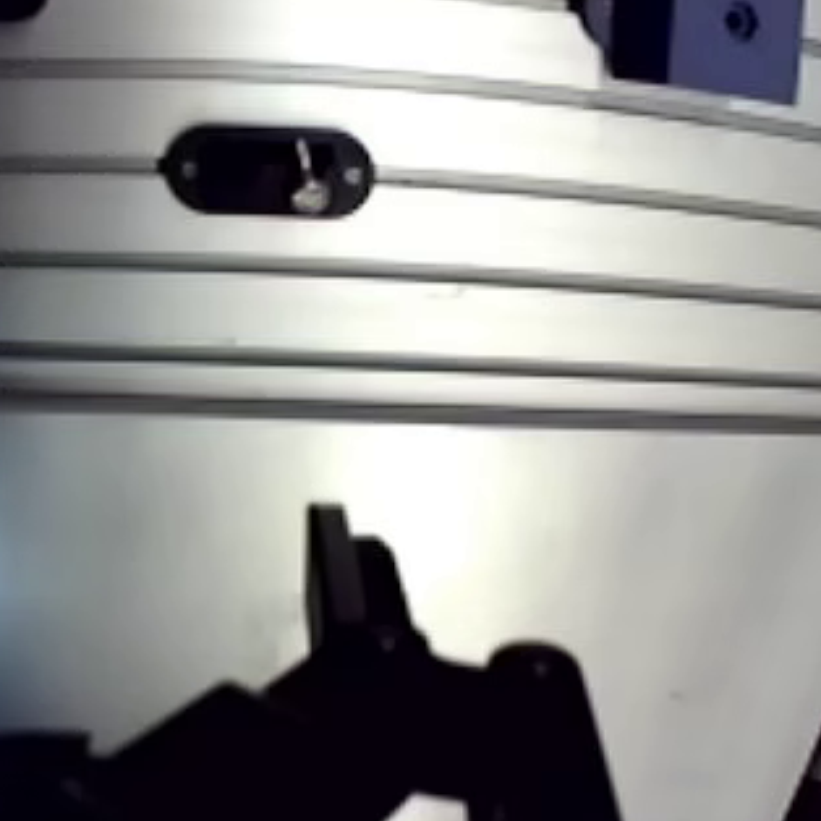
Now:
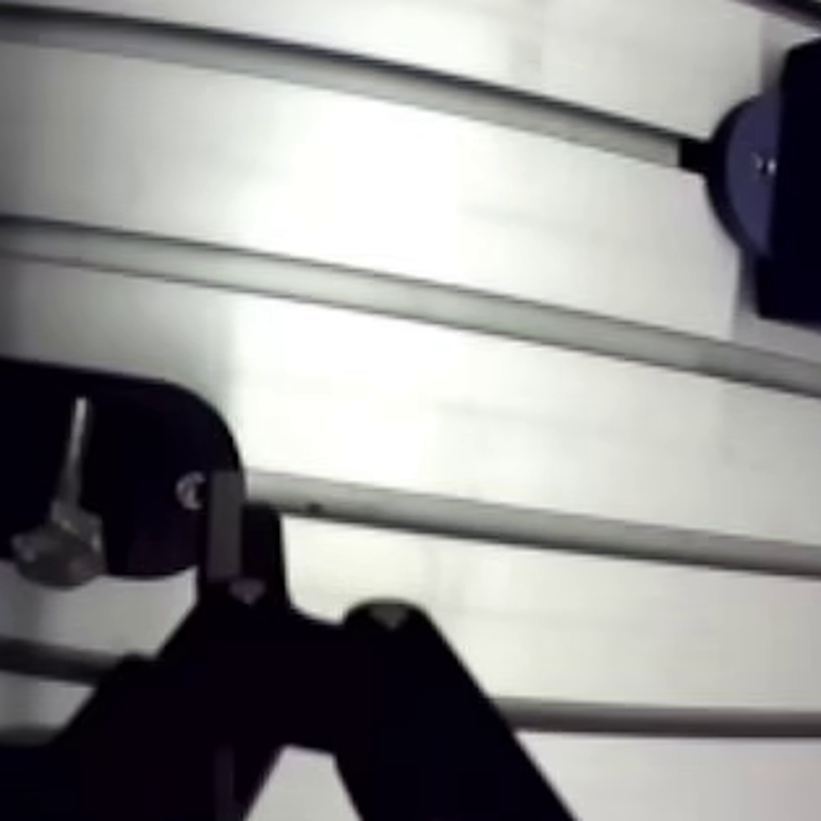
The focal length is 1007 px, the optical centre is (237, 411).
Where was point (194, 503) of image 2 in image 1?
[355, 181]
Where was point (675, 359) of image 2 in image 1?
[576, 101]
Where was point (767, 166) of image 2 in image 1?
[608, 6]
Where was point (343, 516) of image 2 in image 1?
[421, 183]
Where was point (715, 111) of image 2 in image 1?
out of view
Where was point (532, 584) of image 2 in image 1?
[513, 212]
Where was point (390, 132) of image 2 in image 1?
[423, 9]
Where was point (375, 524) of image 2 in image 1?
[435, 188]
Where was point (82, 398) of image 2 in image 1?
[301, 139]
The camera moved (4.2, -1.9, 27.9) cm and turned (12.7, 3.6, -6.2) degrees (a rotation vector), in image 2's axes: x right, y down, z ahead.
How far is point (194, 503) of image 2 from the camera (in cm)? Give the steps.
Match in image 1: (355, 181)
Lens distortion: small
Without the rotation = (355, 181) rotated by (-12.7, -3.6, 6.2) degrees = (301, 419)
Shift in x = 301 - 194 = 107 px
Pixels from centre = 301 - 237 = 64 px
Depth = (focal length * move right - pixels from centre * move ahead) / shift = (1007 * 4.2 - 64 * 27.9) / 107 = (4229.4 - 1785.6) / 107 = 2443.8 / 107 = 22.8 cm
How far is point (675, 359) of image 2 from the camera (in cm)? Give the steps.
Match in image 1: (576, 101)
Lens distortion: too large to triangulate
Depth ≈ 24.3 cm
